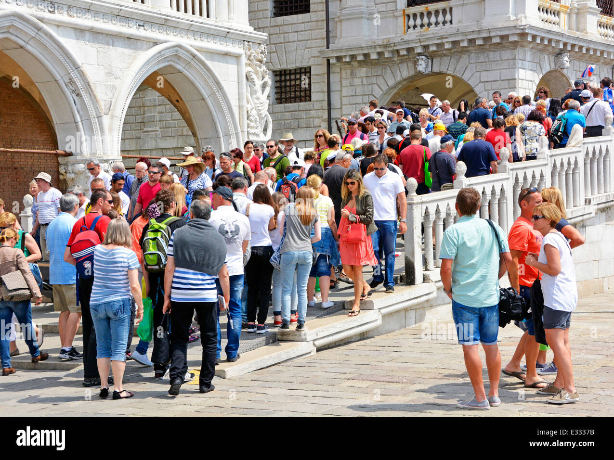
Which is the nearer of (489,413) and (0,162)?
(489,413)

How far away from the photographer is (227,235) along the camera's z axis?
26.2ft

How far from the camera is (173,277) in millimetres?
7076

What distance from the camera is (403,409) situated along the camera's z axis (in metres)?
6.38

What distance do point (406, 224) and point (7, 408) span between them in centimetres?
555

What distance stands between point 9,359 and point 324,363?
3372 millimetres

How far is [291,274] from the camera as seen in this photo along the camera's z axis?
859cm

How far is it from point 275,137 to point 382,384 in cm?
1985

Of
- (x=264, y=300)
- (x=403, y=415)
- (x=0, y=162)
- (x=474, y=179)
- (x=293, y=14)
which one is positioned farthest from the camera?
(x=293, y=14)

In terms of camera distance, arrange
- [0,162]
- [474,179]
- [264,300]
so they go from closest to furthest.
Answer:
1. [264,300]
2. [474,179]
3. [0,162]

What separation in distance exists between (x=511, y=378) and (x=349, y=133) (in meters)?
7.34

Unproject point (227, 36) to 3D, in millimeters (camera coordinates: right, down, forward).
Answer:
(-1771, -4283, 17949)

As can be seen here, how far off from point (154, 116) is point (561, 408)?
20.8m

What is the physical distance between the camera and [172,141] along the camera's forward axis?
25069mm

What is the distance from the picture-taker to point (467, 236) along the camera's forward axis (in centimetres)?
636

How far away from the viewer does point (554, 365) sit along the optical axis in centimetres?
770

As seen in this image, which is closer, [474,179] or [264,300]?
[264,300]

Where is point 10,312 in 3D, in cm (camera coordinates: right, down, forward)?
(-322, 89, 879)

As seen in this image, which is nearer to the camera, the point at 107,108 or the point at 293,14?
the point at 107,108

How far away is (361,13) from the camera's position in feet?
80.8

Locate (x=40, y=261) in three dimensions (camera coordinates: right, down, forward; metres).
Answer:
(-4.45, 0.53, 13.55)

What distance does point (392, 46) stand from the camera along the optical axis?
24.3m
